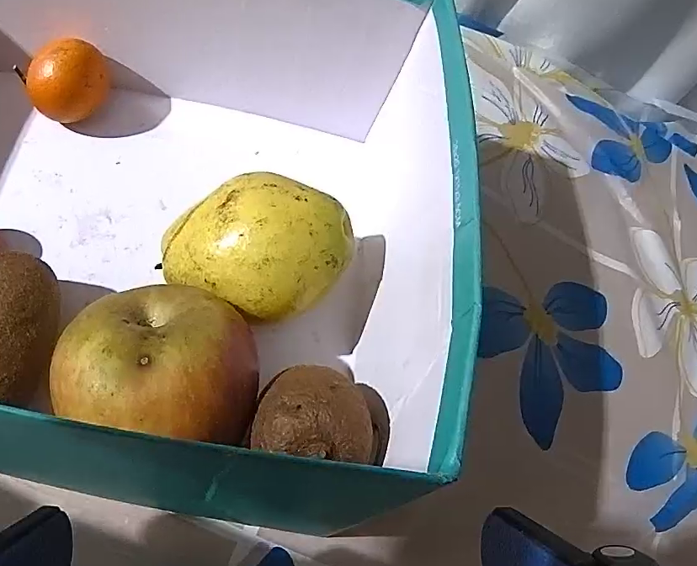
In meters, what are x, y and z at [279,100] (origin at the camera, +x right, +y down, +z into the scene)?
(-0.033, -0.093, 0.307)

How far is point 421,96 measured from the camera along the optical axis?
25.3 cm

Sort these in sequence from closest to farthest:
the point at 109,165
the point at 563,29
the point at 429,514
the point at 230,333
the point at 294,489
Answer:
the point at 294,489, the point at 230,333, the point at 429,514, the point at 109,165, the point at 563,29

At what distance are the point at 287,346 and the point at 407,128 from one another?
10.8cm

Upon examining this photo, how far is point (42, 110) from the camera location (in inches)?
10.43

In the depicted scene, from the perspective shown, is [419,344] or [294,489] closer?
[294,489]

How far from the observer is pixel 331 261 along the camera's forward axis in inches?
9.08

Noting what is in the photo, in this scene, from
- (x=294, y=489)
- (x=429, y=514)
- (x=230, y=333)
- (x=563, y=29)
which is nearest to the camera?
(x=294, y=489)

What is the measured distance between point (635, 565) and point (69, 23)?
0.31 m

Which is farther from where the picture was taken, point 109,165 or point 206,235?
point 109,165

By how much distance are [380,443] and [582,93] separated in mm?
327

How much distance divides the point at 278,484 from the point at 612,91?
40.7 cm

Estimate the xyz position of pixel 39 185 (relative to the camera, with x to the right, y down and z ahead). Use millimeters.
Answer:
(-141, -49, 264)

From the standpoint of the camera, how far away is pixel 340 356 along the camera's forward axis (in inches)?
10.44

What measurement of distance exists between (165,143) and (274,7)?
87 mm

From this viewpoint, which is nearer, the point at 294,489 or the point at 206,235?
the point at 294,489

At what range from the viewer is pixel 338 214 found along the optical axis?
0.24m

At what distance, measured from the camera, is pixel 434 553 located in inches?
9.39

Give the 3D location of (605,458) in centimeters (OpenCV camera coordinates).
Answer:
(13.0, 8.3, 28.6)

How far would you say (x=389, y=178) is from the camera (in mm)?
286

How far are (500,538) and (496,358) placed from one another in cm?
17.7

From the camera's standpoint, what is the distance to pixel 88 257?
25.4cm

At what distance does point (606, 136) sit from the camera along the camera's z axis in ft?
1.31
